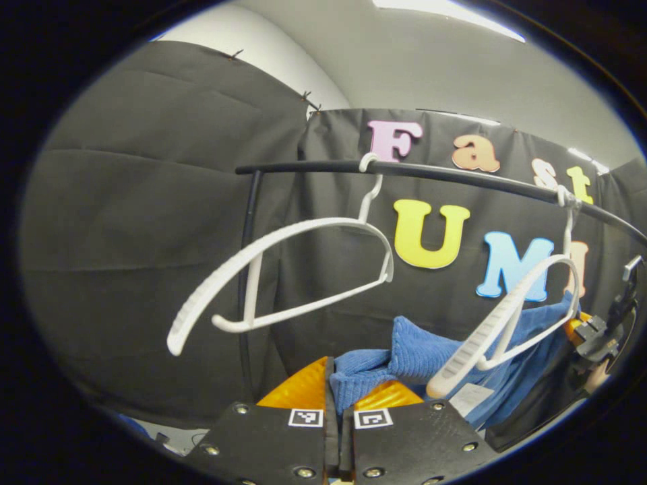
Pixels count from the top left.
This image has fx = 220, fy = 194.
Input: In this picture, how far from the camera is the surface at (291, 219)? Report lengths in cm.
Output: 104.4 cm
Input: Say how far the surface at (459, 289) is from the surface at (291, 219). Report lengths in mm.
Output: 846 mm
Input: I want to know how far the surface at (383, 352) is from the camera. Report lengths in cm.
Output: 11.0 cm
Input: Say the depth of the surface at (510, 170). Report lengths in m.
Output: 0.663 m
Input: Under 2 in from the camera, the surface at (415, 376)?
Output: No
